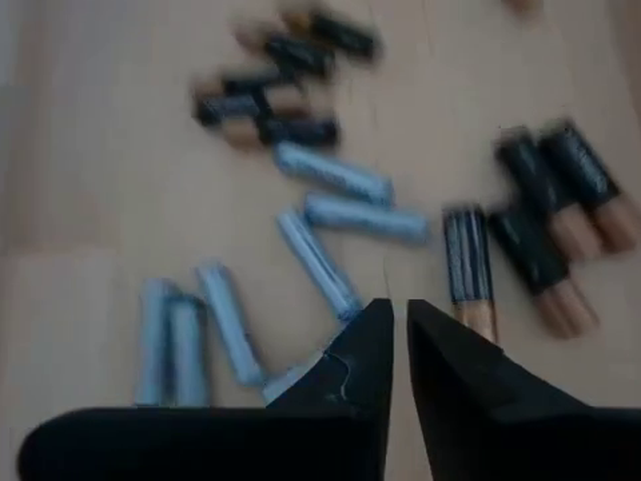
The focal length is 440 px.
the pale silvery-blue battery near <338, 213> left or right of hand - left
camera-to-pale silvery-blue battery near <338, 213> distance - 15.3 cm
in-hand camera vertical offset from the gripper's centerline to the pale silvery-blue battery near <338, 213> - 1.2 cm up
